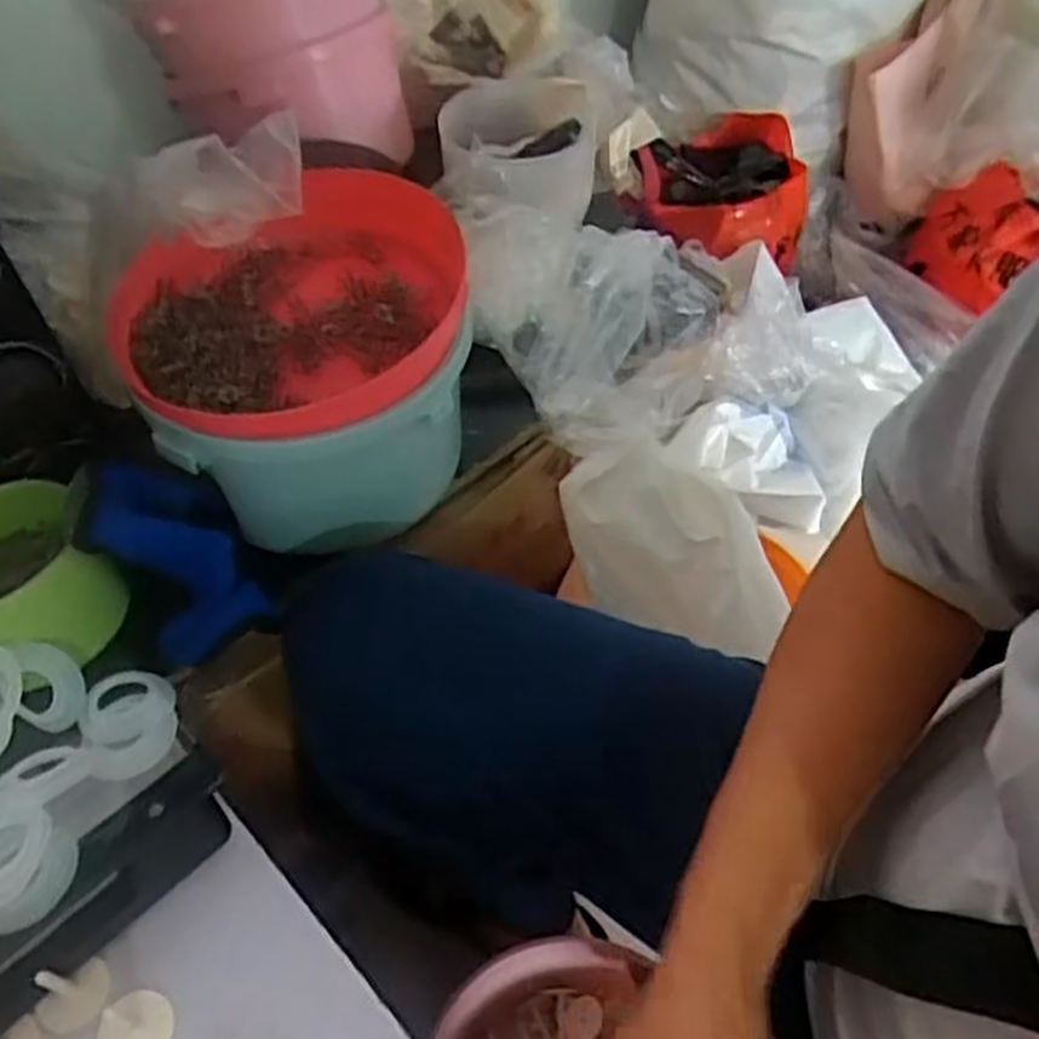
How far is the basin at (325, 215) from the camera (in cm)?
57.2
